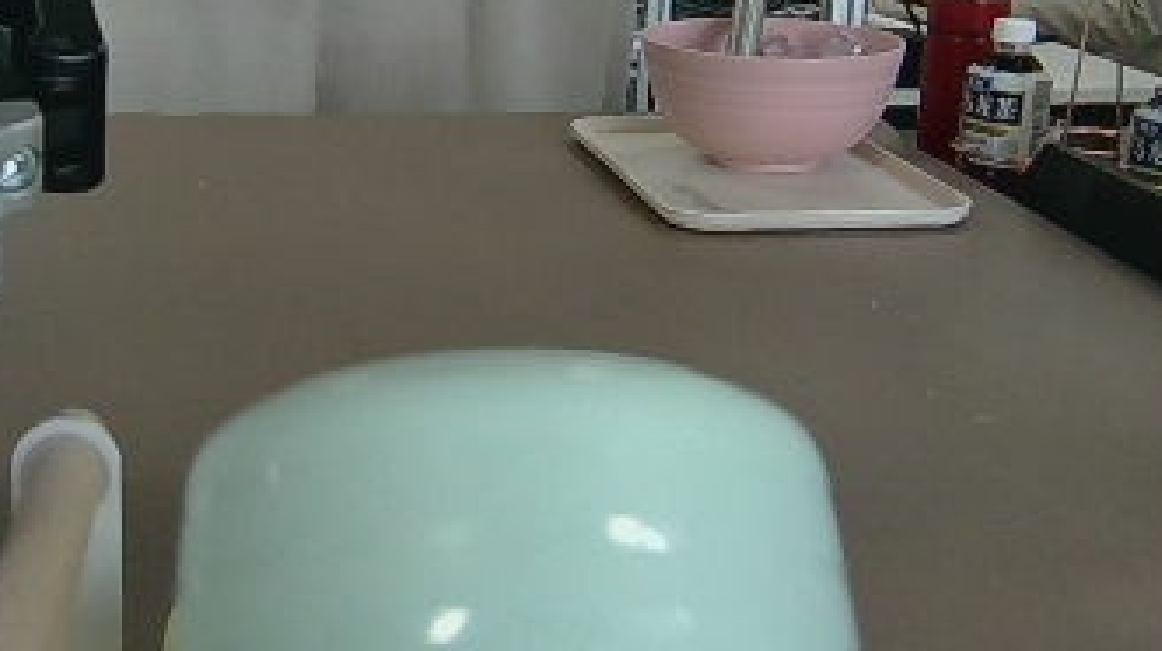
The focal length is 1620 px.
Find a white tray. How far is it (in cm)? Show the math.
Position in the image: (862, 190)
Endpoints: (609, 165), (967, 206)
Span in pixels = sqrt((967 - 609)^2 + (206 - 165)^2) = 360 px
Physical span: about 24.8 cm
Depth = focal length * physical span / span in pixels = 1620 * 24.8 / 360 = 111.6 cm
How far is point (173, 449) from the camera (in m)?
0.72
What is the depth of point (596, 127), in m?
1.35
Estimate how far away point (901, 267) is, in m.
1.00
